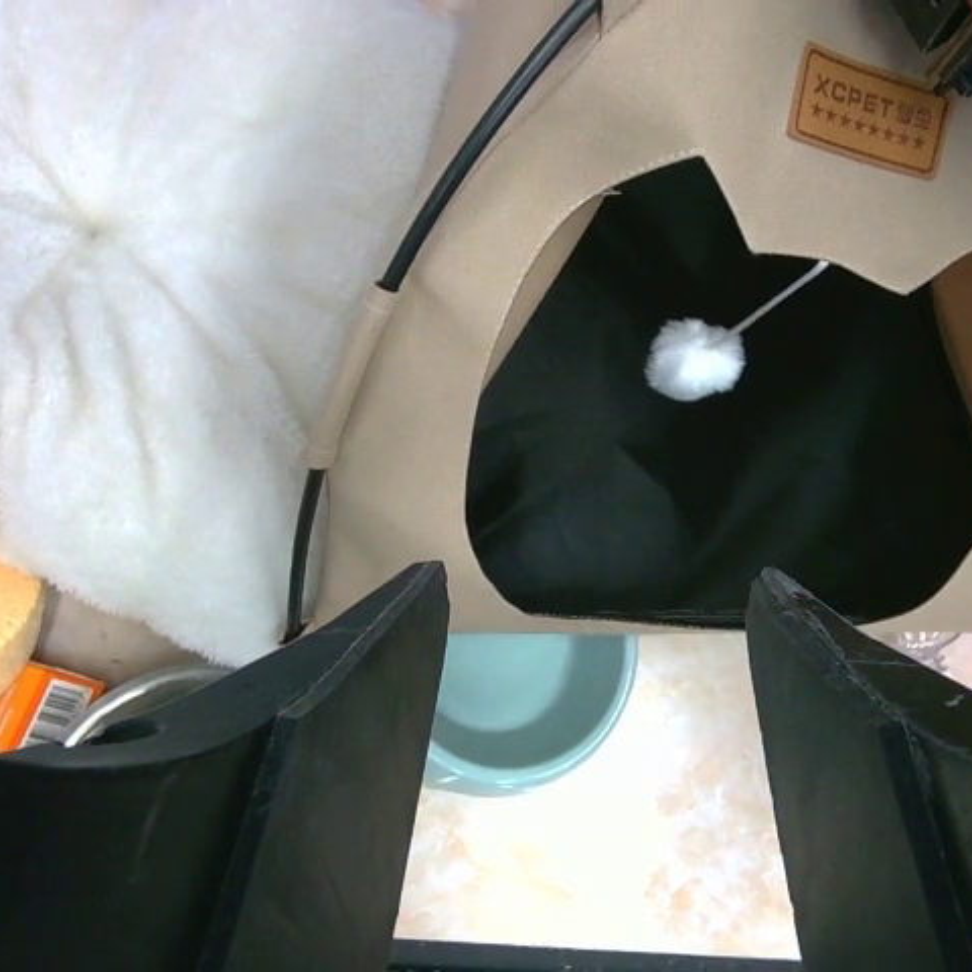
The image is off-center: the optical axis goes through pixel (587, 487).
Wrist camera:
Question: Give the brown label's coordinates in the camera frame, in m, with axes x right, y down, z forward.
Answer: (0.091, -0.123, 0.258)

